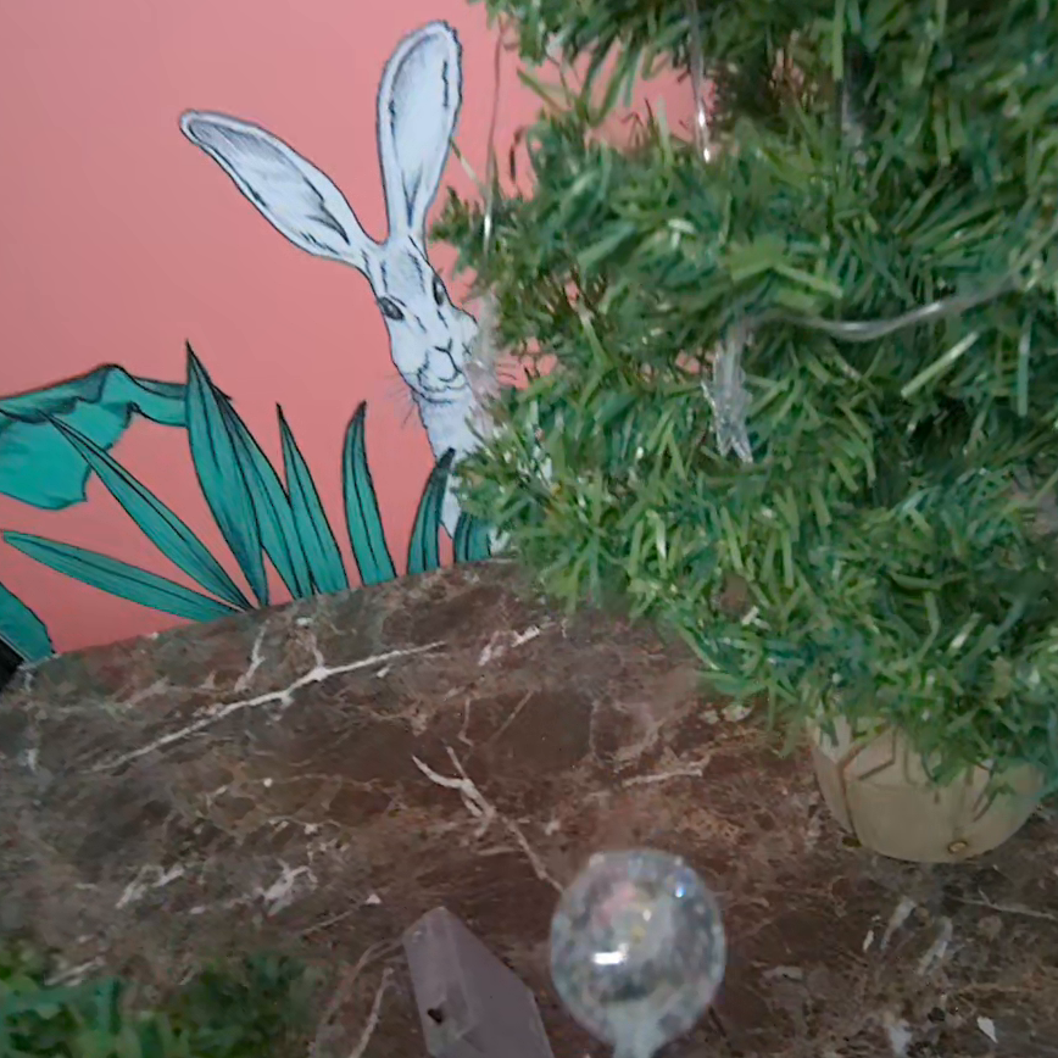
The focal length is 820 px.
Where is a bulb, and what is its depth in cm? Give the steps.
Location: (656, 890)
Edges: (577, 1019), (696, 874)
Apparent span = √((696 - 577)² + (1019 - 874)²) = 188 px
Actual span ≈ 1.9 cm
Depth = focal length · actual span / apparent span = 820 · 1.9 / 188 = 8.3 cm
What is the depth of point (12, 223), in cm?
50.0
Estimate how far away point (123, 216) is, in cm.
49.2
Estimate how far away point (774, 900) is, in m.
0.348
